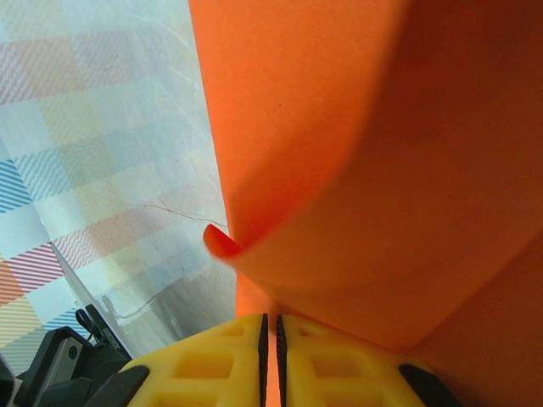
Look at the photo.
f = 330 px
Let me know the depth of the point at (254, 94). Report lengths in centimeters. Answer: Approx. 6.6 cm
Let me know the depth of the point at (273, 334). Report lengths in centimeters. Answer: Approx. 9.4 cm
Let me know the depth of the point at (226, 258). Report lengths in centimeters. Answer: Approx. 9.5 cm
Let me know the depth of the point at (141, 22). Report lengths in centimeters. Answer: Approx. 8.9 cm
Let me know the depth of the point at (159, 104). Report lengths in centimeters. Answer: Approx. 10.0 cm
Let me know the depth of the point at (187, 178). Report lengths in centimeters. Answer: Approx. 10.6 cm
